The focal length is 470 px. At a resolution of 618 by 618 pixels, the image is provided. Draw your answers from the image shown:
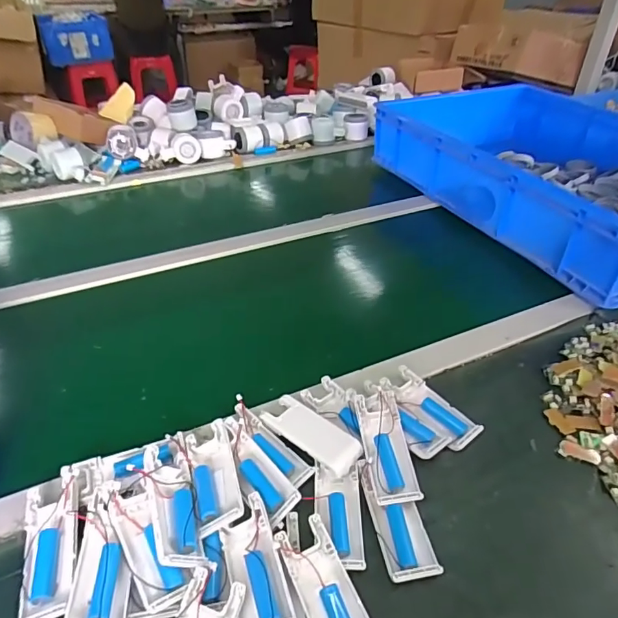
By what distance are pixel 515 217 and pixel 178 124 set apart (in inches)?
28.23

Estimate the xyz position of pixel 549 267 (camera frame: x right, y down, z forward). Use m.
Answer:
(0.335, -0.057, 0.659)

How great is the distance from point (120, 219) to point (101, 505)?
766 mm

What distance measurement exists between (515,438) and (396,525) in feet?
0.52

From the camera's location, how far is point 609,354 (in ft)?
1.74

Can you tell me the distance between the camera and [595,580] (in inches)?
14.19

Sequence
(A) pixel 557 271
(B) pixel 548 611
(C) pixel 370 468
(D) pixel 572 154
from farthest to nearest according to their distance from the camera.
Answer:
(D) pixel 572 154, (A) pixel 557 271, (C) pixel 370 468, (B) pixel 548 611

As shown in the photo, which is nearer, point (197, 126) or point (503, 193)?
point (503, 193)

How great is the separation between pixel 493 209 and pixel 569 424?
1.241ft

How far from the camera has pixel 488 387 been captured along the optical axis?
50.1cm

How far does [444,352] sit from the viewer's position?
0.55m

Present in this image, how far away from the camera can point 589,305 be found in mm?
614

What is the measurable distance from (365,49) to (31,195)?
1.36 meters

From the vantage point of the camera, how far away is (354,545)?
37.8 centimetres

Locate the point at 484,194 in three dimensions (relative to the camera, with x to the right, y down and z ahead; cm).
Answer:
(27.8, -18.1, 74.7)

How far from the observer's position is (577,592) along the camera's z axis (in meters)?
0.35

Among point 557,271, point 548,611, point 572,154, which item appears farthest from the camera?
point 572,154

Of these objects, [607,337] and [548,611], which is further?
[607,337]

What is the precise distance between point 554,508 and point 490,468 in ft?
0.19

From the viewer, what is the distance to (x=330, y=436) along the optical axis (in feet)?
1.44

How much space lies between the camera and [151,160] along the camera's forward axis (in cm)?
98.2

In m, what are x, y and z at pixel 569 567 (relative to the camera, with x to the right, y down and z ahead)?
(0.202, 0.201, 0.367)

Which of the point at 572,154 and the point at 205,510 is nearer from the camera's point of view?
the point at 205,510
